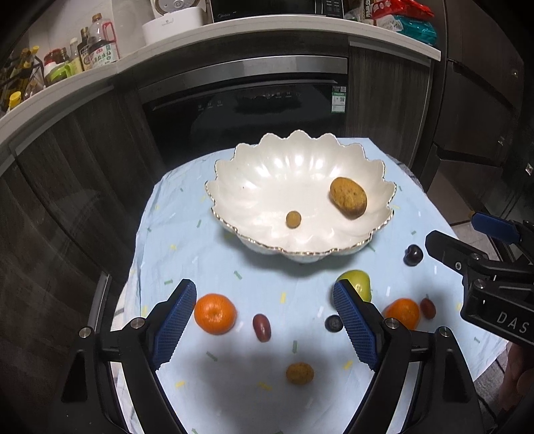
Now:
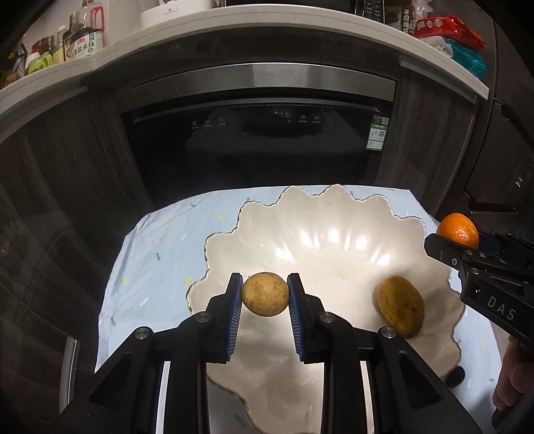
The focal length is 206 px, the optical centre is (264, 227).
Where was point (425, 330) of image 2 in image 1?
[368, 211]
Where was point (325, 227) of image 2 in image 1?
[293, 156]
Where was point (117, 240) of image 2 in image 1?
[142, 200]
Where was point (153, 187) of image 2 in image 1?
[169, 159]
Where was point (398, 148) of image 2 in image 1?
[360, 109]
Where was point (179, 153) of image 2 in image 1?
[189, 129]
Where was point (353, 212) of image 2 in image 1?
[312, 146]
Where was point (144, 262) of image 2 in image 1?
[171, 195]
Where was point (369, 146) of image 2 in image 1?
[333, 110]
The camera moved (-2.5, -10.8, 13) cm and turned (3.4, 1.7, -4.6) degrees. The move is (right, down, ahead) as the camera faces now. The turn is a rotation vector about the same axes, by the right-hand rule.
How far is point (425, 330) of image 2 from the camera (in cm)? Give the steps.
Same point in image 1: (368, 211)
Lens distortion: too large to triangulate
Estimated depth ≈ 15.2 cm
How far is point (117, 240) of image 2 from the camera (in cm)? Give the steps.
Same point in image 1: (142, 200)
Lens distortion: too large to triangulate
Estimated depth ≈ 39.1 cm
